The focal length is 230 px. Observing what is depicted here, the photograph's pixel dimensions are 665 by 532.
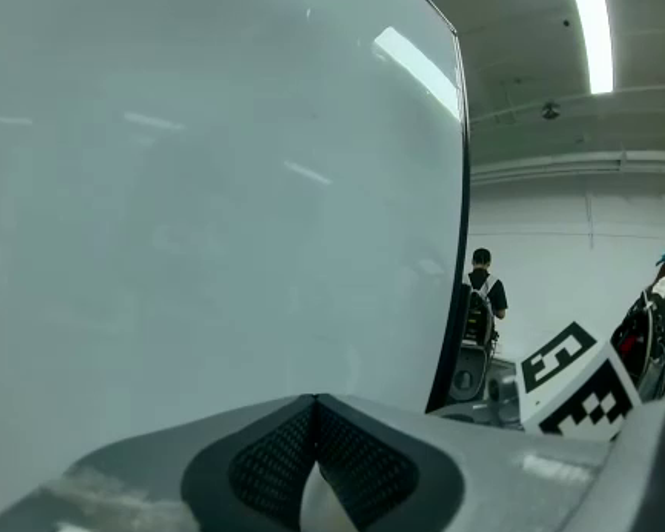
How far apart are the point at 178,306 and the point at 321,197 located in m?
0.125

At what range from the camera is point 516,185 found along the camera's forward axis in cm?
244.1

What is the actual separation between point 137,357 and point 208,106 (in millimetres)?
159

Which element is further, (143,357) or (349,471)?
(143,357)

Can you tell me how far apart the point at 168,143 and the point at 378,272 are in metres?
0.191

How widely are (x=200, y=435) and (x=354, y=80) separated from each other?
26.8 centimetres

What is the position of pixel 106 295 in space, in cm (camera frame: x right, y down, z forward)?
(-12.1, 1.5, 9.0)

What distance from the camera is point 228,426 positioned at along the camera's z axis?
64 mm

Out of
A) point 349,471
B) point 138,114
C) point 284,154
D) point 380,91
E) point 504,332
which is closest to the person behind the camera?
point 349,471

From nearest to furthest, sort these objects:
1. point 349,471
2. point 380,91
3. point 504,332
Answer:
point 349,471, point 380,91, point 504,332

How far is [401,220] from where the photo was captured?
230 mm

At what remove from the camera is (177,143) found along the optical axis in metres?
0.110

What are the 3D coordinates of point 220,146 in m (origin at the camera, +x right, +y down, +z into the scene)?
(-0.068, -0.076, 0.126)

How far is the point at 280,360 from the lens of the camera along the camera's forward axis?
15.8 centimetres

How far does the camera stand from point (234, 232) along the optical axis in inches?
5.34

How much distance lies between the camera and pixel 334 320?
0.615 feet

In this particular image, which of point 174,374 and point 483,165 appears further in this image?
point 483,165

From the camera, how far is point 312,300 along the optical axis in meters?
0.174

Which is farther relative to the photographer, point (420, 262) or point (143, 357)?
point (420, 262)

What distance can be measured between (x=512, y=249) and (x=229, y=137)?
315.8 cm

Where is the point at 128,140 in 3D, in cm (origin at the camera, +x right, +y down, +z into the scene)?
(-11.1, -7.3, 9.2)

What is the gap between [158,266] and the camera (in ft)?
0.357

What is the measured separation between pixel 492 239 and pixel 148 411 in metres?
3.284
